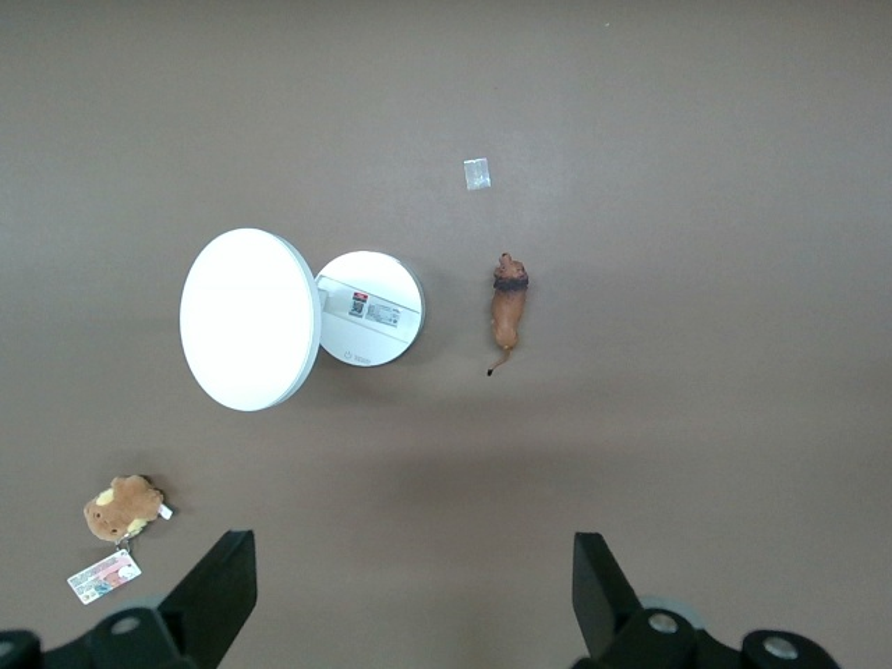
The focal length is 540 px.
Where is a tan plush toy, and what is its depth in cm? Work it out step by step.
Pixel: (121, 509)
Edges: (90, 526), (155, 489)
Size in pixels = √((155 - 90)² + (526 - 489)²) = 75 px
True size ≈ 7.8 cm
Depth = focal length × true size / size in pixels = 540 × 7.8 / 75 = 56.2 cm
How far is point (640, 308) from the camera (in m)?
0.56
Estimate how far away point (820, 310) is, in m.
0.55
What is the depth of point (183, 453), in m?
0.61
